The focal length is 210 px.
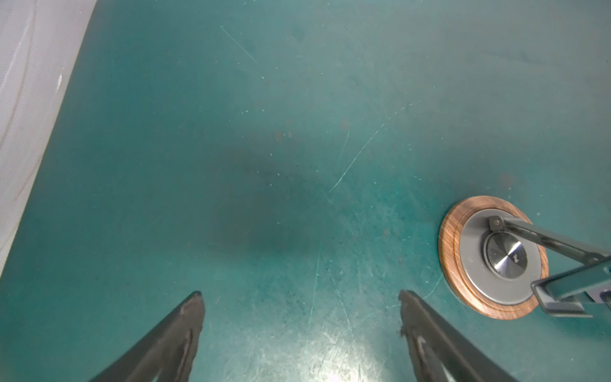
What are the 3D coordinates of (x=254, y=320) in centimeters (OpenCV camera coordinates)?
(-3.6, 9.2, 15.7)

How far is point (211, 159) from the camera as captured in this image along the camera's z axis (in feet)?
0.587

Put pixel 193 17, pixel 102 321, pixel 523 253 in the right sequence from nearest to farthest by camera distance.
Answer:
1. pixel 102 321
2. pixel 523 253
3. pixel 193 17

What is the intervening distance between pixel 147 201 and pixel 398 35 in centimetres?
27.9

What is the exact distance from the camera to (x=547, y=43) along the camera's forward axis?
0.795 feet

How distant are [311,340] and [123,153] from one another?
201 mm

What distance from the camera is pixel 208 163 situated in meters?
0.178

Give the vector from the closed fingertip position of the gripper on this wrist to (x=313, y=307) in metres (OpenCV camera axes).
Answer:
(0.008, 0.035, 0.068)

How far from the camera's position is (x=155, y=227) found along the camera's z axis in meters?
0.164

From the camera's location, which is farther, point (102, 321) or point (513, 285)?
point (513, 285)

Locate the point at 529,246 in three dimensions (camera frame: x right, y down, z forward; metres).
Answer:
(0.188, 0.047, 0.177)

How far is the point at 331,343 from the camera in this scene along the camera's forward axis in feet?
0.519

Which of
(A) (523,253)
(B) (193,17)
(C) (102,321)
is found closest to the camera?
(C) (102,321)

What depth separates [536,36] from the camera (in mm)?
243

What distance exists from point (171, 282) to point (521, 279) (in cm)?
27.5

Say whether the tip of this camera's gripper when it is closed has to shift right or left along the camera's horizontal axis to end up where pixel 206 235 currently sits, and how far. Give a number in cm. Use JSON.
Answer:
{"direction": "left", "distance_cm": 7.4}

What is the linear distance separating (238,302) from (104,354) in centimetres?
9.1

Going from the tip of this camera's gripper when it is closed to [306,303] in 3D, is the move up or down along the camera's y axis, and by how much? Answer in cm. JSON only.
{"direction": "down", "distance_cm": 3.2}

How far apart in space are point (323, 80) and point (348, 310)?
188 millimetres

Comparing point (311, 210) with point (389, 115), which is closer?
point (311, 210)

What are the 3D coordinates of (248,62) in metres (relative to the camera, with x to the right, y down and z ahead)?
(-0.051, -0.109, 0.201)

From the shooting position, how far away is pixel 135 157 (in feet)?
0.569

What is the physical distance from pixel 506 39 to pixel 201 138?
33.7cm

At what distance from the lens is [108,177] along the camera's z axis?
0.168 metres

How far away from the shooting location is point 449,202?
0.627ft

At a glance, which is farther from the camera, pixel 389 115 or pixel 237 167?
pixel 389 115

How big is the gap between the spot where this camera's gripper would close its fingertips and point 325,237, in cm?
8.3
